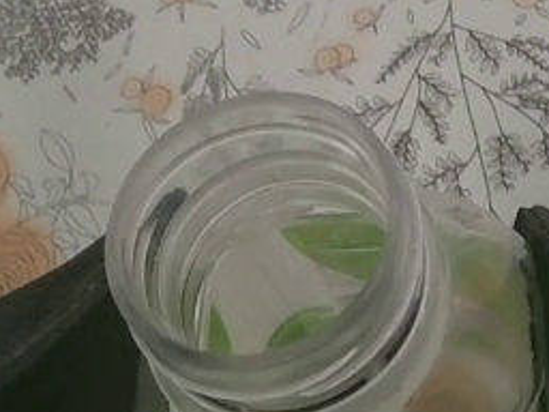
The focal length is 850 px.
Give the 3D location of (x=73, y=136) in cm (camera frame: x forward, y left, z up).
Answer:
(29.3, 6.7, 2.4)

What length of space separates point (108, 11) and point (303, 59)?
0.266 ft

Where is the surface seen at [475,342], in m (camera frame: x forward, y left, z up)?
(0.124, -0.030, -0.020)

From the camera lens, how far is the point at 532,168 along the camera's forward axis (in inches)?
9.60

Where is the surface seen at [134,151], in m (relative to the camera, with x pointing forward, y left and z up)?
(0.284, 0.046, 0.019)

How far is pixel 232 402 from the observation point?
0.113 meters

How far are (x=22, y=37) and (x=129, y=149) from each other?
7.2cm

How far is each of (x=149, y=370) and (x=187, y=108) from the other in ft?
0.551

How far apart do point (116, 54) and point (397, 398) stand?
0.216m

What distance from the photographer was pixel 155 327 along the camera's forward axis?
0.391 ft

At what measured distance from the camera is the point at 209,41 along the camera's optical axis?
0.296 metres

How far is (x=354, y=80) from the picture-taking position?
0.273 m

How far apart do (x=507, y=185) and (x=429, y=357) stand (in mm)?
135

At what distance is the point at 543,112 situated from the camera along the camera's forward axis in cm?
25.0

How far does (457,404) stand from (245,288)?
3.4cm

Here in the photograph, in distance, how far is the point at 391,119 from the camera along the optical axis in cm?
26.3

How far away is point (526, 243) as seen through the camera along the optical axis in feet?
0.466

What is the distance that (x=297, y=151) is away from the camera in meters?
0.126
